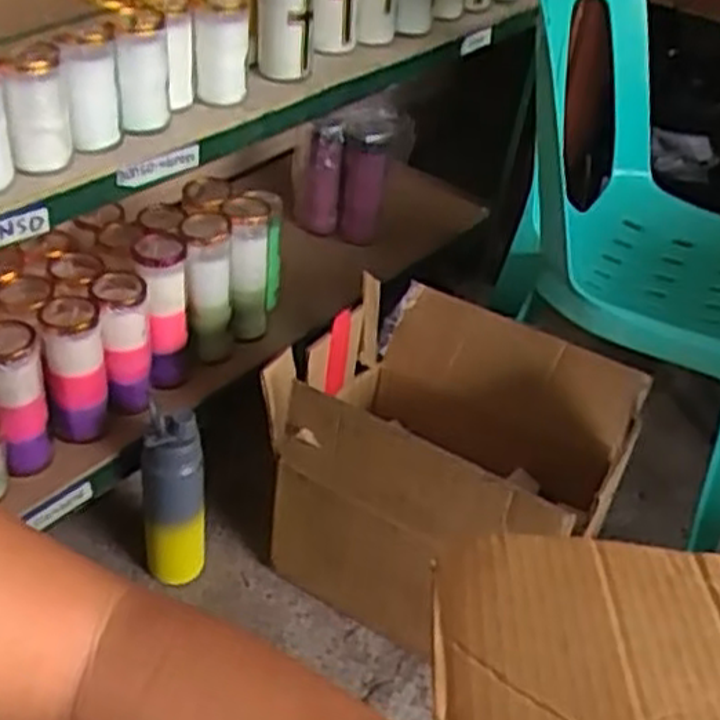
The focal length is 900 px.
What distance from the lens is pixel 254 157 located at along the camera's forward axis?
184.0 centimetres

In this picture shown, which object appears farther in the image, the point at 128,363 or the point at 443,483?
the point at 128,363

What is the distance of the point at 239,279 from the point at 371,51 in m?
0.39

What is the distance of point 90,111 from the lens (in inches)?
36.58

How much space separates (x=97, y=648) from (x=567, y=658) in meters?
0.20

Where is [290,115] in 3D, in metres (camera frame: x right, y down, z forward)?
(-0.087, -0.304, 1.120)

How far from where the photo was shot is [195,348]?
4.272 feet

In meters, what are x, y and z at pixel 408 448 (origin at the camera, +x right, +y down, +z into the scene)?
(0.055, 0.101, 1.027)

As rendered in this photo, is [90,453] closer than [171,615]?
No

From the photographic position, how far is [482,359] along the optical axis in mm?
1349

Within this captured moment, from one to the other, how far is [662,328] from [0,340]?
81.4 cm

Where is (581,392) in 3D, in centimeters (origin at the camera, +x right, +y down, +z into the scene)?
(30.9, 4.5, 127.5)

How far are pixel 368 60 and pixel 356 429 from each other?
1.922 feet

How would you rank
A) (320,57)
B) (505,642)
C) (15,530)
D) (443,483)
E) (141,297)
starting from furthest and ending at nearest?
(320,57), (141,297), (443,483), (505,642), (15,530)

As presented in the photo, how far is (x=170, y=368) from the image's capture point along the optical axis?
128.7 centimetres

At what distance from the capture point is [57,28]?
0.90 metres

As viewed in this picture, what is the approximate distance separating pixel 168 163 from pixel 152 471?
395 mm

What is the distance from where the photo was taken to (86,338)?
3.659 ft

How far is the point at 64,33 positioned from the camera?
0.90m

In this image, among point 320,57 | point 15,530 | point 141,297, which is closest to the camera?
point 15,530

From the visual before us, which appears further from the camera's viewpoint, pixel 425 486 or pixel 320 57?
pixel 320 57

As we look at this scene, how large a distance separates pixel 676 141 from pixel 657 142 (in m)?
0.04

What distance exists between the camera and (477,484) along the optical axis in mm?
1008
